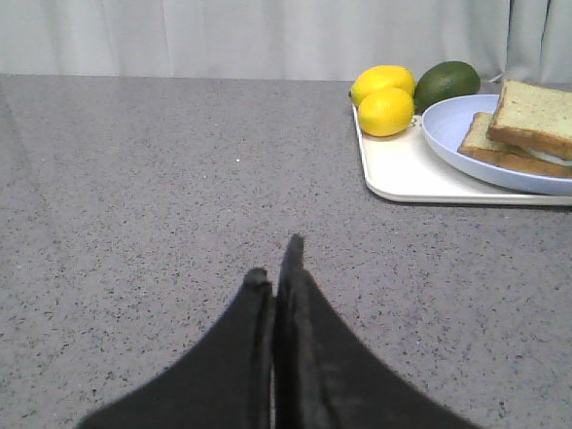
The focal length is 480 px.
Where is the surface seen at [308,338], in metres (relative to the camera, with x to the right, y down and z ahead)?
(0.004, 0.022, 0.086)

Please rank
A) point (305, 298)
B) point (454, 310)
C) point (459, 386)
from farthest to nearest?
point (454, 310) > point (459, 386) > point (305, 298)

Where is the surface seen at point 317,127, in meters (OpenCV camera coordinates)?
(0.041, -0.112, 0.611)

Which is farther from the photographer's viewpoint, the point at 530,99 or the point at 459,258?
the point at 530,99

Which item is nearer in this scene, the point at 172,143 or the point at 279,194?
the point at 279,194

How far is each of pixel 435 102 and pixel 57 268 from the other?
1.558 ft

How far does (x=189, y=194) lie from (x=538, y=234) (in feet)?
1.07

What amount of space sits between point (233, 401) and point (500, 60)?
79.5 cm

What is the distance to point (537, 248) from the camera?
0.41 m

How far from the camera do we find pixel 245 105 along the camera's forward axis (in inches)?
26.52

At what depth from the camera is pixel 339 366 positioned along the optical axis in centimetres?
7.7

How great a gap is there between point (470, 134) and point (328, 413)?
50.6 cm

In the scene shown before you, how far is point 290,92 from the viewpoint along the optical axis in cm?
71.4

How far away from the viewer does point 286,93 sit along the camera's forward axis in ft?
2.33

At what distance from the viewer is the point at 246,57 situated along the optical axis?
29.55 inches

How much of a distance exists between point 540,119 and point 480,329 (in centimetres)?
25.2

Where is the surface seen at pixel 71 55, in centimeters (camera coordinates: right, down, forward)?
(-34.3, -25.4, 75.7)

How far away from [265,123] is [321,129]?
76mm

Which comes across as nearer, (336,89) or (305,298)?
(305,298)

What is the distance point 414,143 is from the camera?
56.7cm

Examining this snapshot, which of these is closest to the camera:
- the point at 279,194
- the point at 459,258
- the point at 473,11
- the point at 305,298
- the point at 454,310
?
the point at 305,298

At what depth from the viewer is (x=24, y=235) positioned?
422 millimetres

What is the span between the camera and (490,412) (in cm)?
28.2
